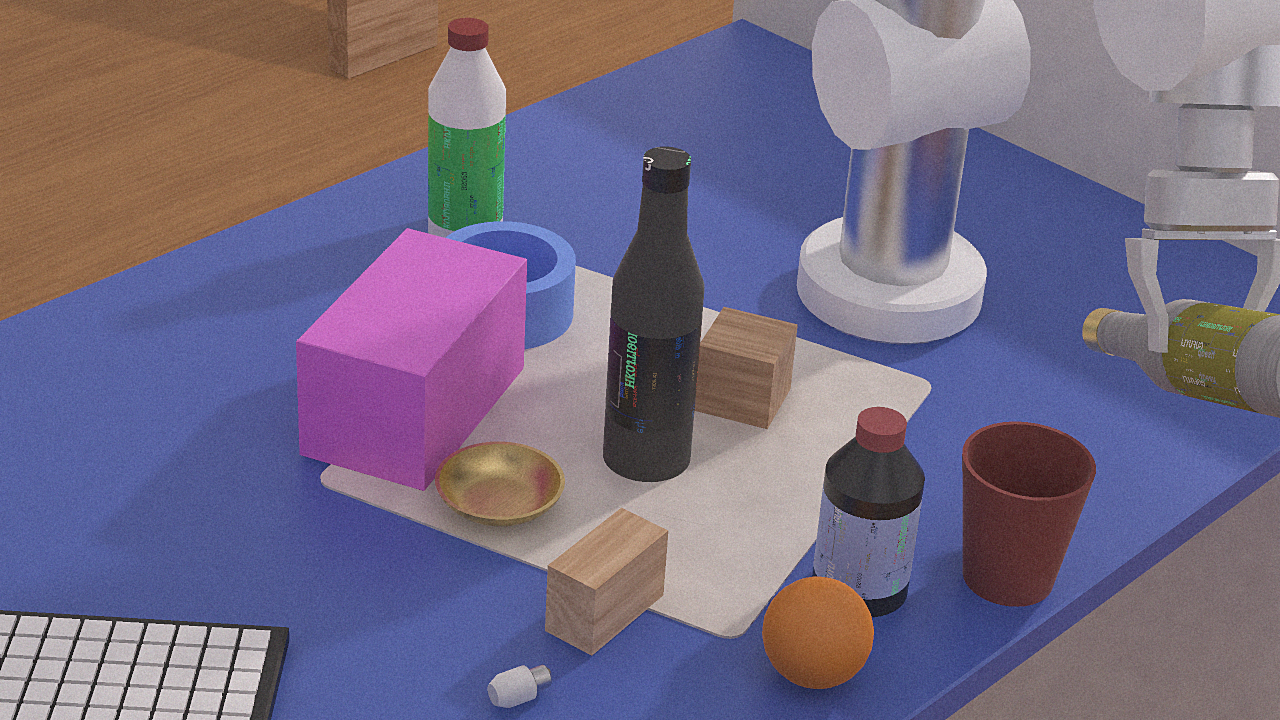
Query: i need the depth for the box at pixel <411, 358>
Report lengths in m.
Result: 1.51
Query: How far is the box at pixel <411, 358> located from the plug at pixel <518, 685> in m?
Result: 0.25
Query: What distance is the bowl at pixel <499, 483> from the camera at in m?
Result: 1.55
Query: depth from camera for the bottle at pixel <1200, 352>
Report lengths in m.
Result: 1.41
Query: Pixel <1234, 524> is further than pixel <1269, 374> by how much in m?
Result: 0.64
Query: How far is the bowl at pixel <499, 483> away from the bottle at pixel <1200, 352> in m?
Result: 0.46
